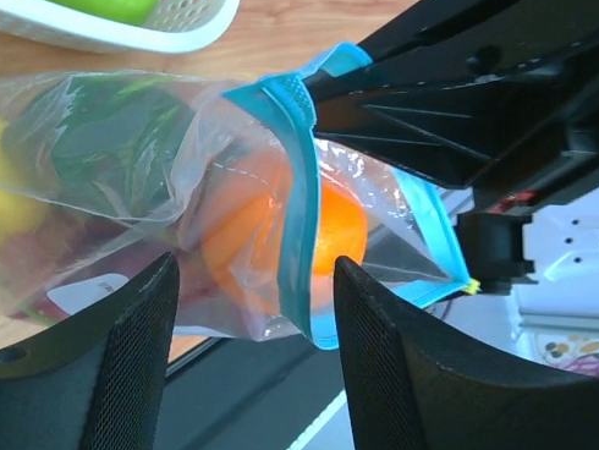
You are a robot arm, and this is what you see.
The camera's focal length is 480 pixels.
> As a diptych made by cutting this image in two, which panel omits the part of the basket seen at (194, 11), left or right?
right
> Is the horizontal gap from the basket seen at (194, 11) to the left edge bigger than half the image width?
no
